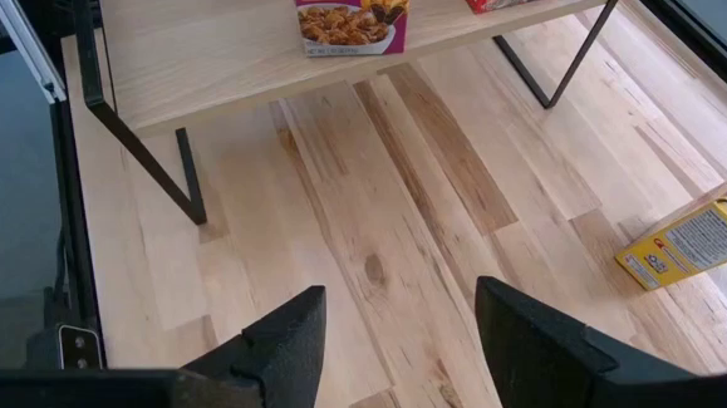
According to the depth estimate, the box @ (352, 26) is 28.2 cm from the camera.
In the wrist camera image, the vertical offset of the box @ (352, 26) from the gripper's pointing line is 8.5 cm up.
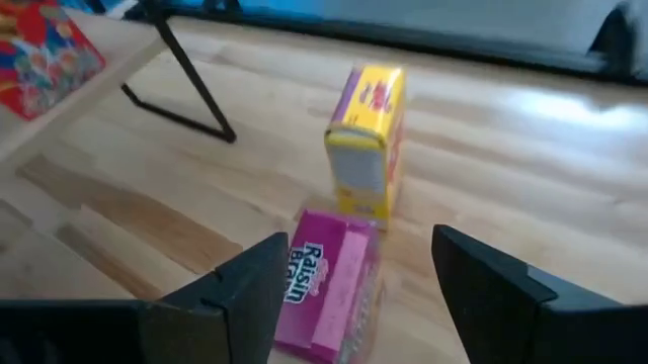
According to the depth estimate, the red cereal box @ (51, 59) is 23.4 cm from the camera.
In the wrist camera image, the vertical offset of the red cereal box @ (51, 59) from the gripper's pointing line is 5.7 cm up.
